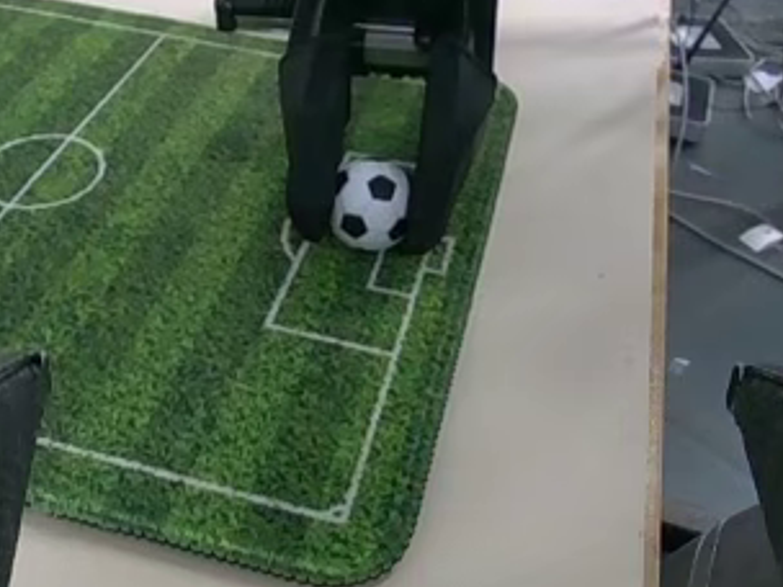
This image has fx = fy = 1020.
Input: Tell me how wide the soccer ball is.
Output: 0.017 m.
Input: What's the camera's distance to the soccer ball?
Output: 0.240 m.
